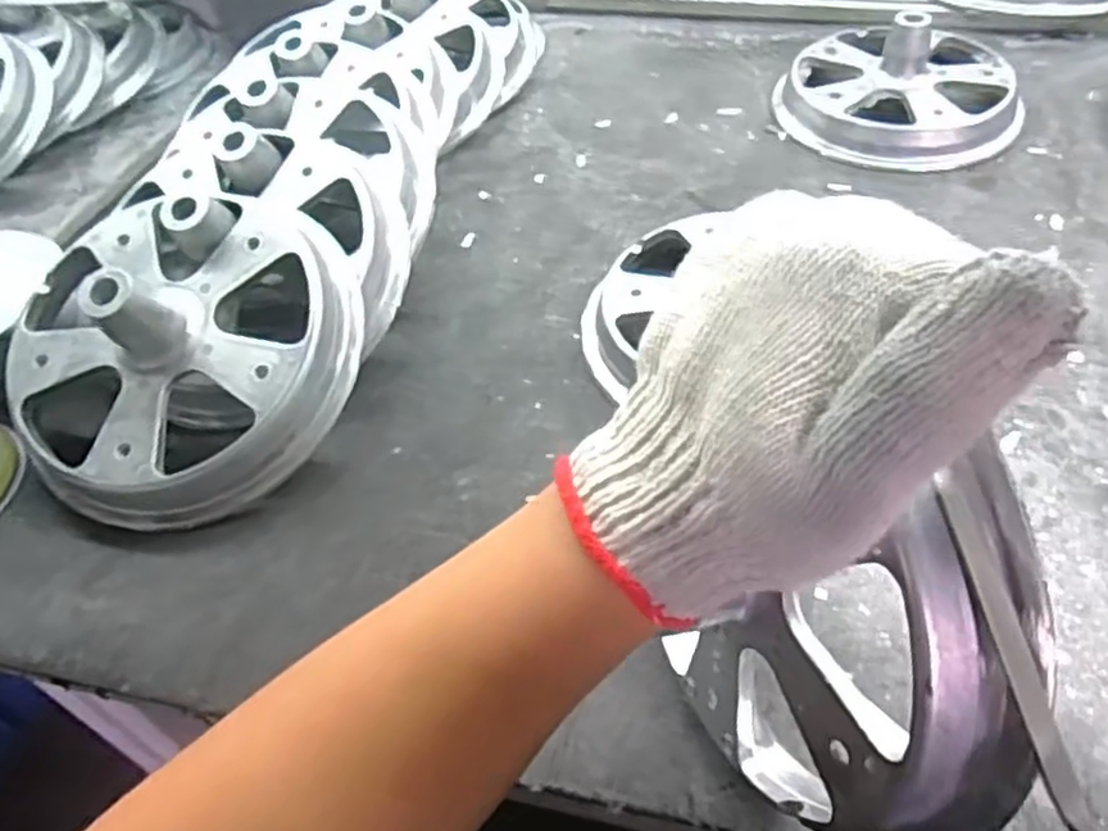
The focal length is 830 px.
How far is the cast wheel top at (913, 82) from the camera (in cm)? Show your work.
Edge pixels: (770, 100), (1022, 100)
Physical span ≈ 21.9 cm
Span in pixels = 1022 - 770 = 252 px
Distance = focal length · physical span / span in pixels = 830 · 21.9 / 252 = 72.1 cm
